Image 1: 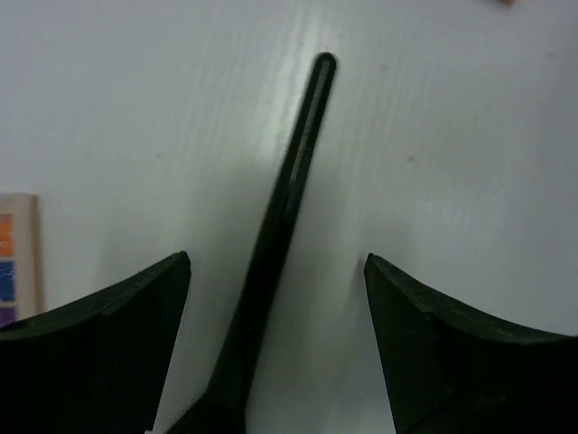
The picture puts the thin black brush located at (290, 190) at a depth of 145 mm.
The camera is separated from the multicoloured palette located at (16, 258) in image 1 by 145 mm.
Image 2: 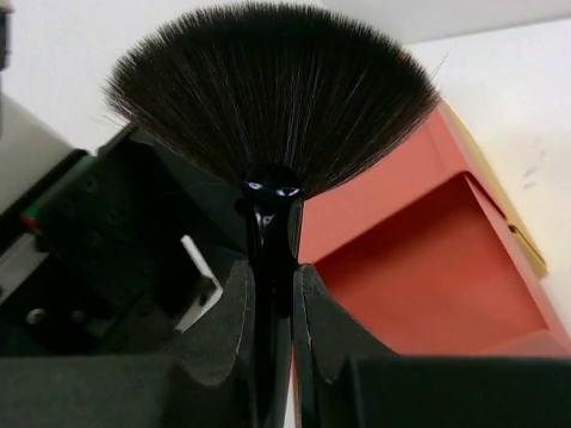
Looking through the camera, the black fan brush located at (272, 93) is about 122 mm away.
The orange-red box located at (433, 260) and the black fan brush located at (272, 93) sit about 306 mm from each other.
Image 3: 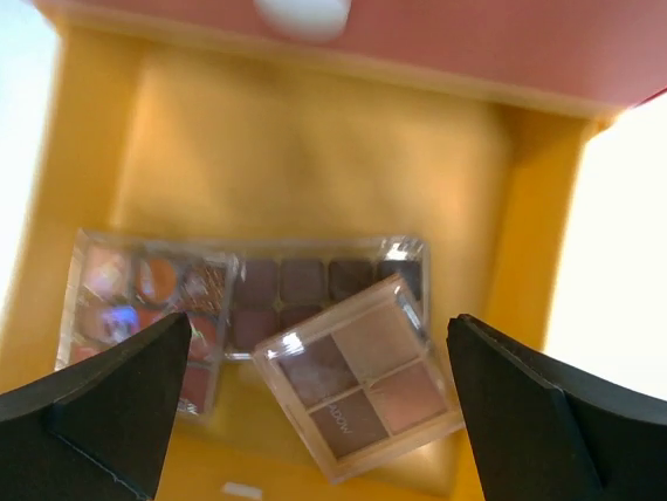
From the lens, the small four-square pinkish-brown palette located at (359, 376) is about 192 mm away.
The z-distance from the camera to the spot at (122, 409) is 98 mm.
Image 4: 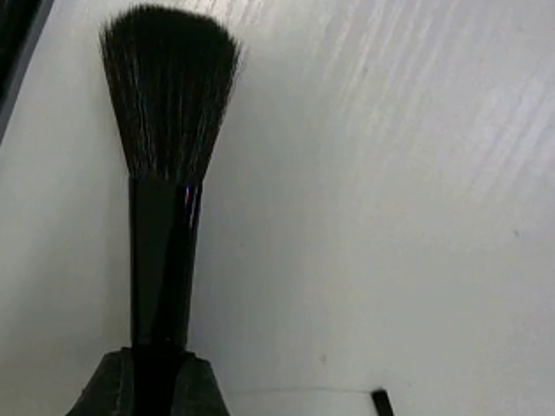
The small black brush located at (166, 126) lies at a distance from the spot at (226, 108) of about 14 mm.
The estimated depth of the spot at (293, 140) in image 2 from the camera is 124 mm.
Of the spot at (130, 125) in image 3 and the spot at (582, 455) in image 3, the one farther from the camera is the spot at (130, 125) in image 3.
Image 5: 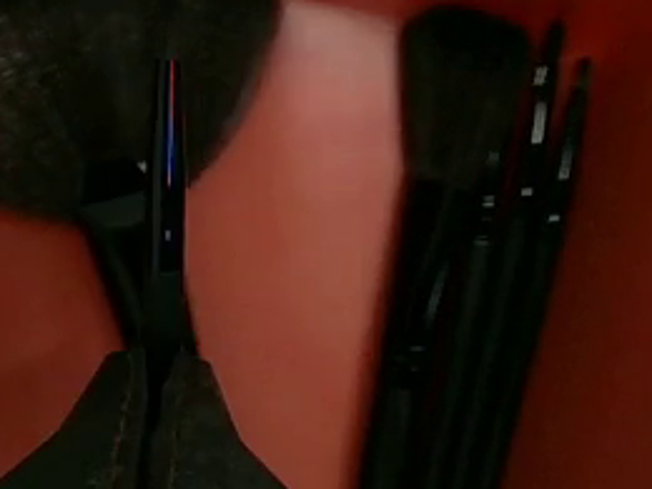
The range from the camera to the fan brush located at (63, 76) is 170 mm.
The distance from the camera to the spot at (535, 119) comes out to 187 mm.
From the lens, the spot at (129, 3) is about 168 mm away.
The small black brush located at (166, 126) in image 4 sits 137 mm from the camera.
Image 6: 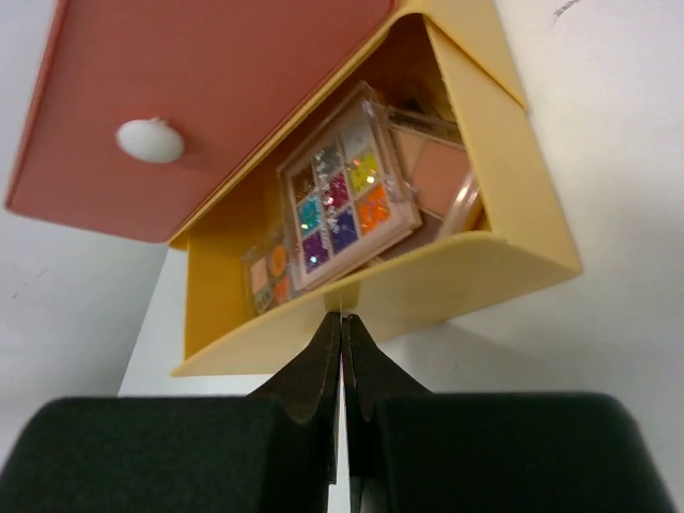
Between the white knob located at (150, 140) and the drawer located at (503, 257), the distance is 133 mm.
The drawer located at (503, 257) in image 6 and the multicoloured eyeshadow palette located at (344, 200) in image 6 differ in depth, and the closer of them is the drawer.
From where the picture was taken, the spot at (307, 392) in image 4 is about 157 mm away.
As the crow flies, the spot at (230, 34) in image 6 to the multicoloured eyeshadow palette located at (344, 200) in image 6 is 79 mm.
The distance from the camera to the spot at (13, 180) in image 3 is 221 mm.
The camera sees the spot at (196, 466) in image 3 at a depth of 181 mm.
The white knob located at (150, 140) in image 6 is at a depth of 158 mm.
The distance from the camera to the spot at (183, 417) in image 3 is 204 mm.
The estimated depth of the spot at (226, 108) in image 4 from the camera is 144 mm.
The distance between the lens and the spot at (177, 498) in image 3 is 157 mm.
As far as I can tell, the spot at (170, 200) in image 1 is 149 mm from the camera.
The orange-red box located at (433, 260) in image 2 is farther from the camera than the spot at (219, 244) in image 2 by 221 mm.
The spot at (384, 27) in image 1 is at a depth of 147 mm.
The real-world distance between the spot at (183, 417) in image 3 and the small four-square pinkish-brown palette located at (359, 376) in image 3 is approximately 83 mm.
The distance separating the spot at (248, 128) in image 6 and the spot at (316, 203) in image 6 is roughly 49 mm.
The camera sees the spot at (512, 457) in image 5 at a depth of 195 mm.
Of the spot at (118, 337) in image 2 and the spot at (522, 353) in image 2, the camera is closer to the spot at (118, 337) in image 2.
